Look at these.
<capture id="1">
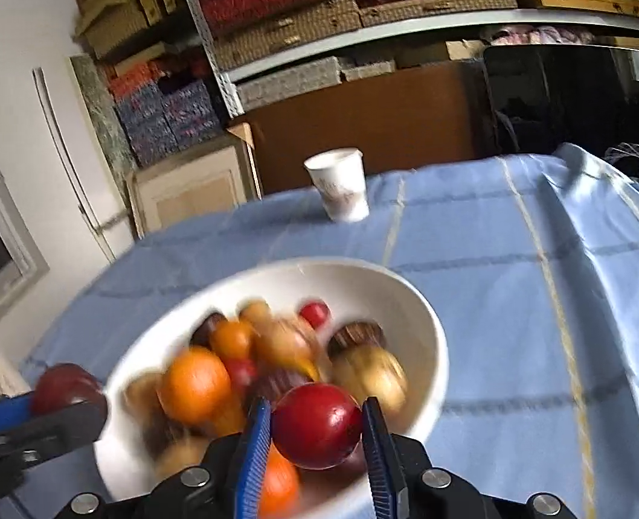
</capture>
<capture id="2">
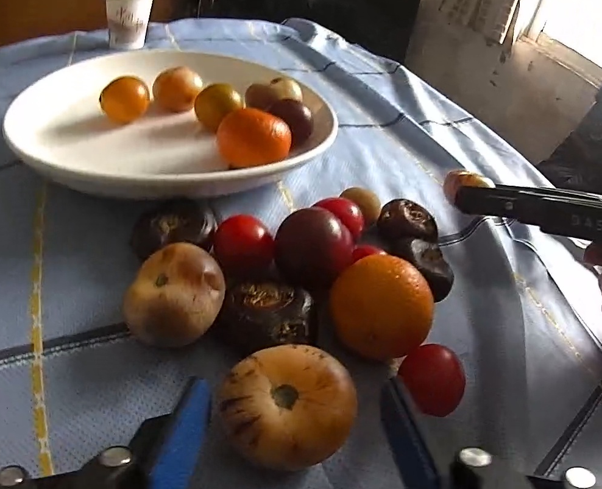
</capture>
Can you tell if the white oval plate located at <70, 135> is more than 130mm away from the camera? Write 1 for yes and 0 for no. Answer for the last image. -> 1
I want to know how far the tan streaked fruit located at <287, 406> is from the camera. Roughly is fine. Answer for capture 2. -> Roughly 112mm
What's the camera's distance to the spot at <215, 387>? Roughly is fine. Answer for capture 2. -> Roughly 142mm
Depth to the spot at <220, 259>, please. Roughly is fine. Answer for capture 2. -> Roughly 176mm
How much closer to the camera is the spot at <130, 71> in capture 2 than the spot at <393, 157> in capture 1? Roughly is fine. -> 927mm
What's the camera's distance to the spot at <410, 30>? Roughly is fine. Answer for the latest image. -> Roughly 1485mm
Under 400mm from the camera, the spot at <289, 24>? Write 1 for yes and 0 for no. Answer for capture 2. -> 0
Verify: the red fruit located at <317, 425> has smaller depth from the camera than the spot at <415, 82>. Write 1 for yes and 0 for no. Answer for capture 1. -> 1
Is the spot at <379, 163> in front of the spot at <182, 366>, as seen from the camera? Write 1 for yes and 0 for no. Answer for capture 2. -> 0
